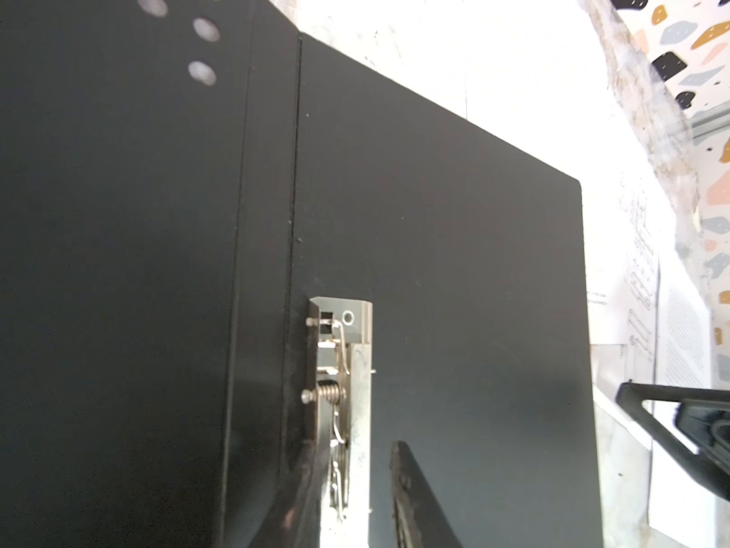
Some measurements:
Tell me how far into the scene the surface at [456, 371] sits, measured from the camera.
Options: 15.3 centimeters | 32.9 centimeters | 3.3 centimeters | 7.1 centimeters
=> 15.3 centimeters
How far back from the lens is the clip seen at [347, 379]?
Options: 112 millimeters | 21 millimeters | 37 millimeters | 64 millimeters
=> 112 millimeters
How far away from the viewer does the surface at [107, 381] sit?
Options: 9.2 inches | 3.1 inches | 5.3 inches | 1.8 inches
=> 3.1 inches
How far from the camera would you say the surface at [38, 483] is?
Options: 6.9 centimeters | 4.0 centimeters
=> 6.9 centimeters
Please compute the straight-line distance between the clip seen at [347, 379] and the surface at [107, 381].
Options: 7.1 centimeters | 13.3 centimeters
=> 7.1 centimeters
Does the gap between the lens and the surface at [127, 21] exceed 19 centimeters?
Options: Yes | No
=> No
